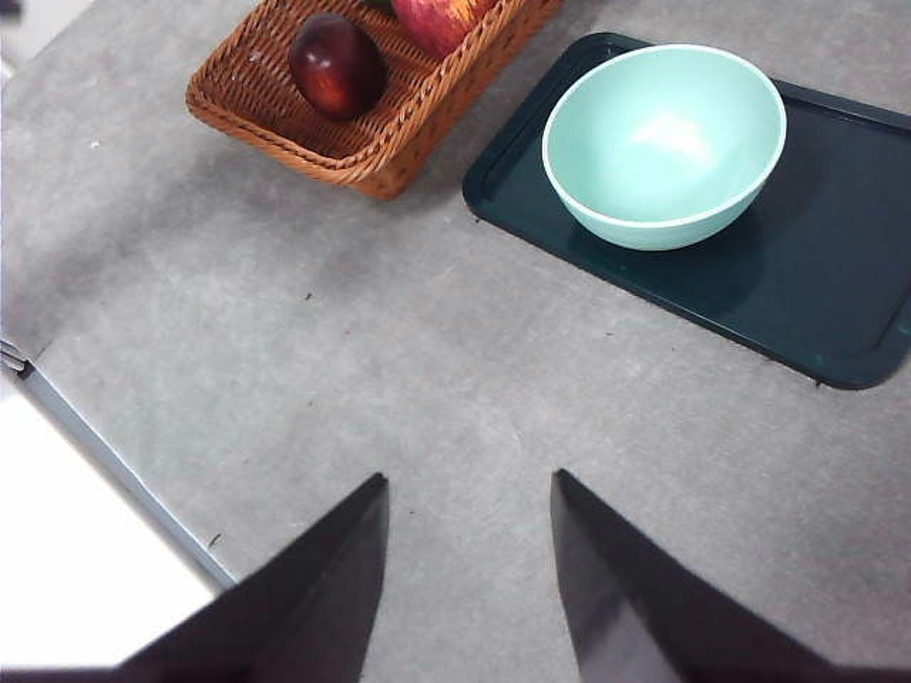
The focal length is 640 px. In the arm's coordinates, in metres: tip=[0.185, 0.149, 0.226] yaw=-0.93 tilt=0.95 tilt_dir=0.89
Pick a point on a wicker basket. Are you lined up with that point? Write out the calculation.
Wicker basket: at (278, 120)
Spot straight below the gripper: (606, 626)
Offset right in the image ≈ -0.209 m
Offset up in the image ≈ 0.360 m
Image right, in the arm's axes = (cos(yaw), sin(yaw)) = (cos(-0.93), sin(-0.93)) = (0.598, -0.802)
Image up, in the arm's axes = (-sin(yaw), cos(yaw)) = (0.802, 0.598)
Move = offset right · image right + offset up · image up = -0.209 · (0.598, -0.802) + 0.360 · (0.802, 0.598) = (0.164, 0.383) m
Goal = tip + move = (0.185, 0.149) + (0.164, 0.383) = (0.349, 0.532) m
Distance to move = √(0.164² + 0.383²) = 0.417 m
Lined up (within 0.02 m)? 0.417 ≥ 0.02, so no
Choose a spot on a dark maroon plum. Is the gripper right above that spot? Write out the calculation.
Dark maroon plum: at (338, 67)
Spot straight below the gripper: (606, 626)
Offset right in the image ≈ -0.134 m
Offset up in the image ≈ 0.338 m
Image right, in the arm's axes = (cos(yaw), sin(yaw)) = (cos(-0.93), sin(-0.93)) = (0.598, -0.802)
Image up, in the arm's axes = (-sin(yaw), cos(yaw)) = (0.802, 0.598)
Move = offset right · image right + offset up · image up = -0.134 · (0.598, -0.802) + 0.338 · (0.802, 0.598) = (0.191, 0.310) m
Goal = tip + move = (0.185, 0.149) + (0.191, 0.310) = (0.376, 0.459) m
Distance to move = √(0.191² + 0.310²) = 0.364 m
Lined up (within 0.02 m)? 0.364 ≥ 0.02, so no
